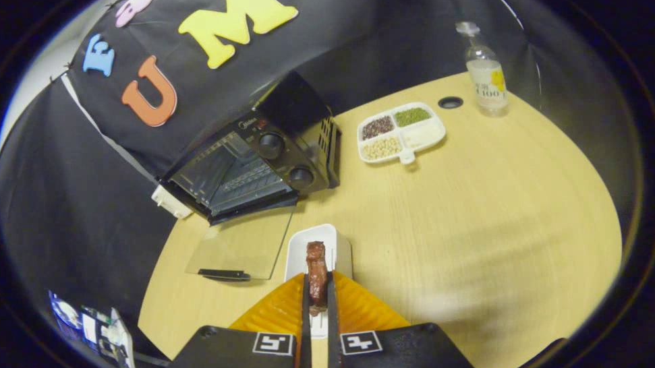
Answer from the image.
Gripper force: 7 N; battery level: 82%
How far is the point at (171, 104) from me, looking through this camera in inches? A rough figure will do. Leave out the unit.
24
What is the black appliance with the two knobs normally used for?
It is a small oven, normally used for baking, toasting or heating food.
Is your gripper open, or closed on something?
Closed on a reddish-brown item
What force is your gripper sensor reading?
My gripper force sensor reads 7 N.
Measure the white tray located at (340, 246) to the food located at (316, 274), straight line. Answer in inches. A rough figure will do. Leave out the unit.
4
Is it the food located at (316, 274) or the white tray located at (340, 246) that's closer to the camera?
food
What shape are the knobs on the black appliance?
The knobs are round.
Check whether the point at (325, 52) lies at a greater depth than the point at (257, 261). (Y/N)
Y
